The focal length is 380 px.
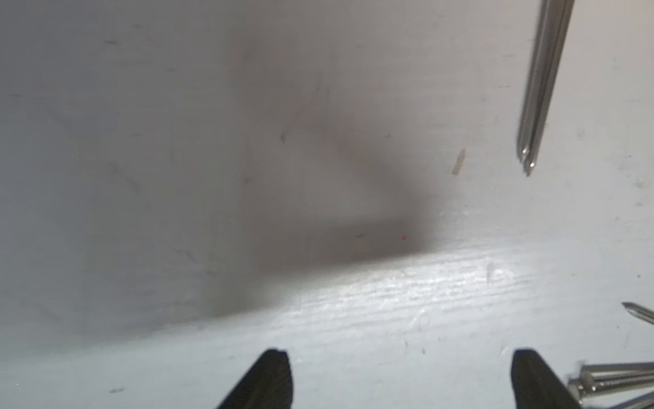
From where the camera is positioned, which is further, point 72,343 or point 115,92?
point 72,343

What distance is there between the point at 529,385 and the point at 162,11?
114mm

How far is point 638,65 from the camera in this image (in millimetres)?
102

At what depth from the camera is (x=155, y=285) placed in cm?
11.6

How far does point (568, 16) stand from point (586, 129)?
0.113 feet

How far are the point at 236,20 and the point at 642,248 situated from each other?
0.151 meters

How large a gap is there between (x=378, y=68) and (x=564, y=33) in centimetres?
5.7

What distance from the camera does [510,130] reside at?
0.107 metres

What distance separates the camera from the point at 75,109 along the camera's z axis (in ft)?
0.331

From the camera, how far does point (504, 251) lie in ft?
0.394

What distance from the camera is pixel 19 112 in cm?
10.1

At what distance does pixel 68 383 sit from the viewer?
12.4 centimetres

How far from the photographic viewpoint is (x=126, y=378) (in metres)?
0.124

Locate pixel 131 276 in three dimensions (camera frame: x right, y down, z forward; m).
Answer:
(-0.048, 0.016, 0.115)

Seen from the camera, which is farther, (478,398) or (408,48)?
(478,398)

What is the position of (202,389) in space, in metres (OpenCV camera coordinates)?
(-0.033, 0.048, 0.127)

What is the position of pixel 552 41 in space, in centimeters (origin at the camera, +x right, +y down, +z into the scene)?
(6.6, -4.5, 9.8)

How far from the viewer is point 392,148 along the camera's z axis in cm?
10.7

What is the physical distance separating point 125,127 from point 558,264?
134 millimetres
